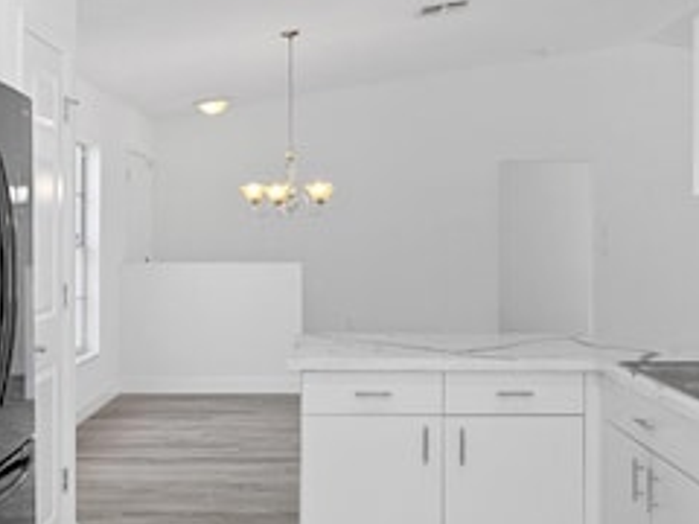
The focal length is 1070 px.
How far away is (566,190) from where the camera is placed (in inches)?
387

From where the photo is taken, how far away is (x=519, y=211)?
32.5 ft

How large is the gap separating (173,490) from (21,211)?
2.81m

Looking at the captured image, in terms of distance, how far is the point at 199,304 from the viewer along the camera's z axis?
9188 millimetres

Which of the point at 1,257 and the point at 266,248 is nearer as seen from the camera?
the point at 1,257

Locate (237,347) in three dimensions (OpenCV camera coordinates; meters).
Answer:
(-0.97, 0.74, 9.21)

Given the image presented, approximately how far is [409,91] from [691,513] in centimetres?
750

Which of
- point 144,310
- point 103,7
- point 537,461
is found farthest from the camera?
point 144,310

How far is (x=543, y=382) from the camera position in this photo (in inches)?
150

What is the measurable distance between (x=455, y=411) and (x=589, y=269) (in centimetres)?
626

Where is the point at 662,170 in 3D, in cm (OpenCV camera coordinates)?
(280, -83, 962)

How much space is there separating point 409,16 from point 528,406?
3.71 metres

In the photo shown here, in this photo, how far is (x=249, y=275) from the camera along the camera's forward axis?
30.3ft

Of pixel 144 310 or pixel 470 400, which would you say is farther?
pixel 144 310

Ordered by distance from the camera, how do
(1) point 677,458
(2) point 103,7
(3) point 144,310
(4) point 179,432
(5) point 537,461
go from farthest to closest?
(3) point 144,310 → (4) point 179,432 → (2) point 103,7 → (5) point 537,461 → (1) point 677,458

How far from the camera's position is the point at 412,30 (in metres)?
7.45

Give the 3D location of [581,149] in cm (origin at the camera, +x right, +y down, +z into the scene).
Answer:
(211, -102, 977)

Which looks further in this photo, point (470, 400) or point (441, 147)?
point (441, 147)

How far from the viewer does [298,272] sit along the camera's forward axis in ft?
30.5

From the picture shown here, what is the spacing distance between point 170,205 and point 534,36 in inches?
152

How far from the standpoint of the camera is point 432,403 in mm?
3817

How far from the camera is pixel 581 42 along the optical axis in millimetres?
8816

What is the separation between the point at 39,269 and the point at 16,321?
91 cm
